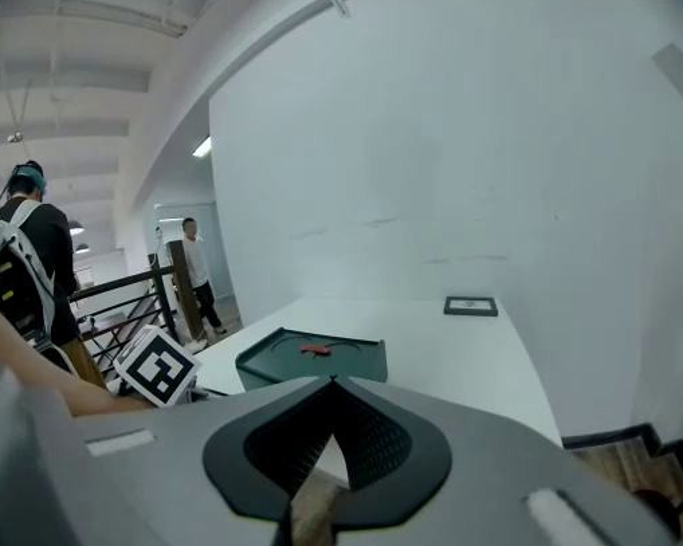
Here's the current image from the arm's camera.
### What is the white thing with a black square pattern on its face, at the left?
It is a cube with a black-and-white fiducial marker on it.

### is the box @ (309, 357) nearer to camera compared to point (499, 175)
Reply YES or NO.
YES

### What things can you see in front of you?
I can see a white table with a dark green tray holding a small red object, a small dark-framed item, a marker cube, a railing, two people and a white wall.

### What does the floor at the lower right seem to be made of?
It seems to be made of wood or a wood-look material.

